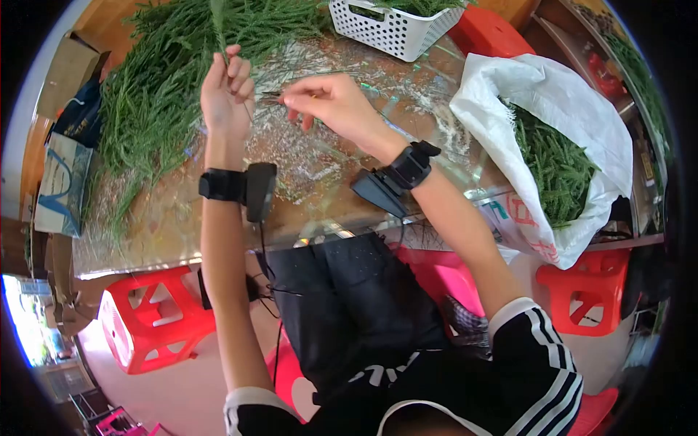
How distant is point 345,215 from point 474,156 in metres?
0.214

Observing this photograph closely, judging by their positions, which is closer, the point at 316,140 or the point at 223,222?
the point at 223,222

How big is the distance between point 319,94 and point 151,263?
1.393 feet

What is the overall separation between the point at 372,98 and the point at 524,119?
1.314ft

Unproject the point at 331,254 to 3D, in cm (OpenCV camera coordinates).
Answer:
(-1.5, 7.1, 39.8)

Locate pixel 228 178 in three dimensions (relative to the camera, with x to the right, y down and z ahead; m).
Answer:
(-0.126, -0.041, 0.226)

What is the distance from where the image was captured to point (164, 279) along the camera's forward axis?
2.314 feet

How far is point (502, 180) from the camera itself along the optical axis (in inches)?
10.92

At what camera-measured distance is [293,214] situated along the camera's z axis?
11.66 inches

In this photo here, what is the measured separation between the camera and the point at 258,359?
8.15 inches

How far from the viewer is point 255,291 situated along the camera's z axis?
2.609 feet

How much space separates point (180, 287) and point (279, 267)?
0.622m

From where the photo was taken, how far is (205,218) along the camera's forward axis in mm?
230

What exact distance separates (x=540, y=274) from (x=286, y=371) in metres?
1.068

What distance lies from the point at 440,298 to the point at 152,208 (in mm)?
643

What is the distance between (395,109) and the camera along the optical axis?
304mm

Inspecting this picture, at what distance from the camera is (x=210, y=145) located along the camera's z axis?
8.23 inches

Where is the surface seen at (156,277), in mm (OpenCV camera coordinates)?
(-816, 278, 709)

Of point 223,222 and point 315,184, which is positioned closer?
point 223,222

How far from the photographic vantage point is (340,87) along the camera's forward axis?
0.620 ft
